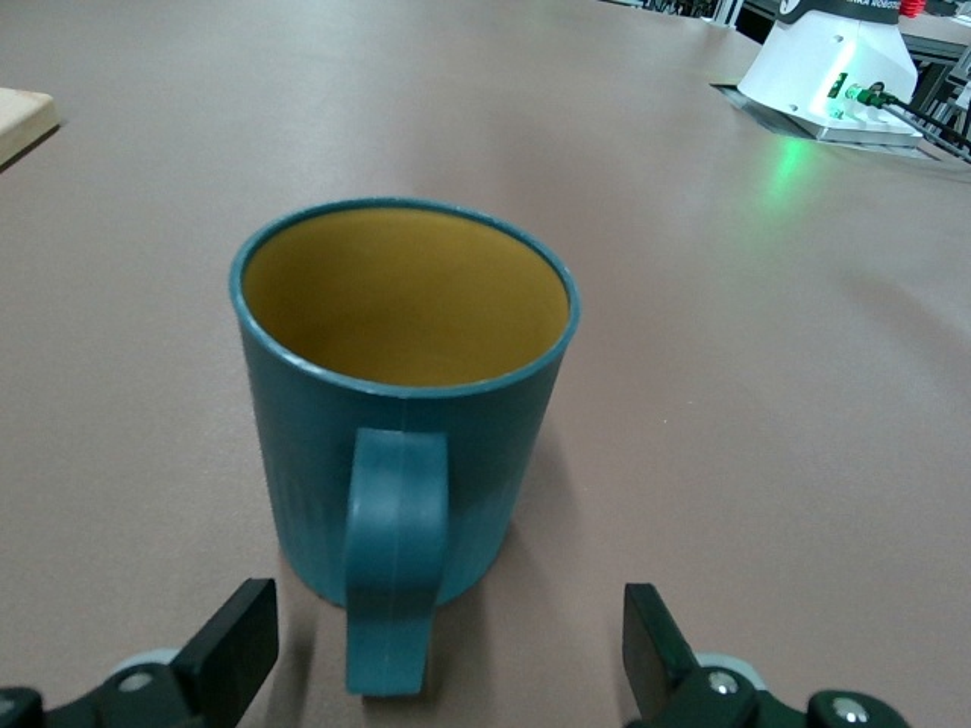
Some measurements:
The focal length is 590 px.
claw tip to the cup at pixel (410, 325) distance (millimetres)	79
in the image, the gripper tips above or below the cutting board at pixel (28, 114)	below
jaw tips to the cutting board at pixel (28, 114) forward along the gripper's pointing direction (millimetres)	203
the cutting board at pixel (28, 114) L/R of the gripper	left
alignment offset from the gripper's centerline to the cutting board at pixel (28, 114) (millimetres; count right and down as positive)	[-267, -199]
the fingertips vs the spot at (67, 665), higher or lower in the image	higher
